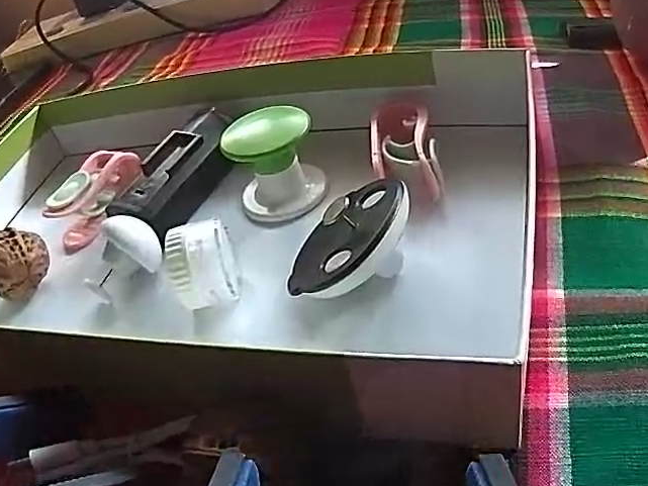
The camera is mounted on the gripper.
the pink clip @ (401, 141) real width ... 2.3 centimetres
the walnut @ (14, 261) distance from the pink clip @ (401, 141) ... 15.1 centimetres
